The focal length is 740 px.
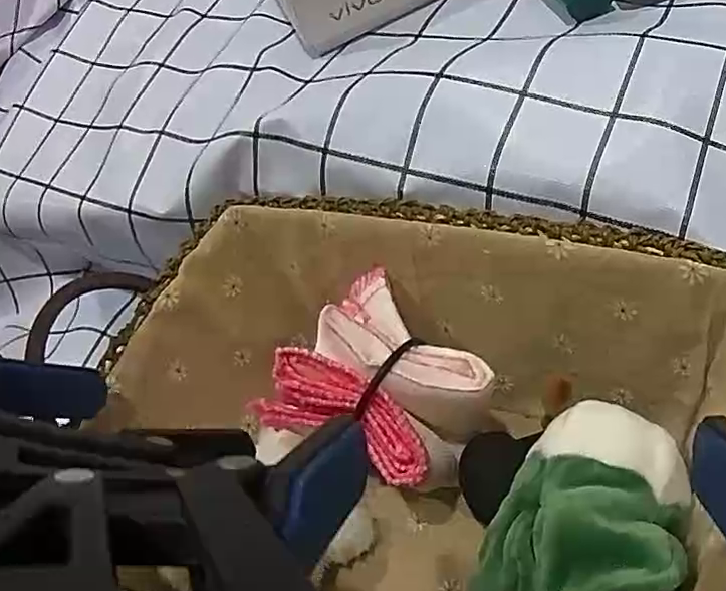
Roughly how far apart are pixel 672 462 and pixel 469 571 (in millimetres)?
83

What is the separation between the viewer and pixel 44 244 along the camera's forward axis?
0.418 meters

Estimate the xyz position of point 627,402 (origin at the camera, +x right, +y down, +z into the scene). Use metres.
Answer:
(0.100, 0.042, 0.274)

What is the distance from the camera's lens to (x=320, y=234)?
308mm

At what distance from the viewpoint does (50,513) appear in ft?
0.273

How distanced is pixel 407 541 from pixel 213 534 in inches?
8.07

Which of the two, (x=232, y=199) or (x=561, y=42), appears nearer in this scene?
(x=561, y=42)

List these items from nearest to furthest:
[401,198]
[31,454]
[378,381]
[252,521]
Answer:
[252,521]
[31,454]
[378,381]
[401,198]

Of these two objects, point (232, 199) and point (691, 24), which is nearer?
point (691, 24)

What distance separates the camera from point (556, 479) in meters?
0.228

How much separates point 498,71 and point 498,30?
45 mm

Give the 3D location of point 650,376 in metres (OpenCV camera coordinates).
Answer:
(0.105, 0.031, 0.261)

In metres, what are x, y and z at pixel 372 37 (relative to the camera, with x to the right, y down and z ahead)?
(0.001, -0.121, 0.341)

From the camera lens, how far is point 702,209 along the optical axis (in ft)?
0.767

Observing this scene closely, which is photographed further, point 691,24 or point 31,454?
point 691,24

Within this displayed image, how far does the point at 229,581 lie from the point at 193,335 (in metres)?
0.253

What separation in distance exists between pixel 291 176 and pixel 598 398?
0.154 m

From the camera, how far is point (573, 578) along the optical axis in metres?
0.205

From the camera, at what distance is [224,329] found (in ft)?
1.067

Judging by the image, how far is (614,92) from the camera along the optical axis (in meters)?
0.259

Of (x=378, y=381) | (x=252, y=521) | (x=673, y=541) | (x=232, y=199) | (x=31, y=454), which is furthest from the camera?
(x=232, y=199)

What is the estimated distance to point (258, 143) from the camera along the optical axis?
1.027ft

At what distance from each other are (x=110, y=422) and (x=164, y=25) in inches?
9.31
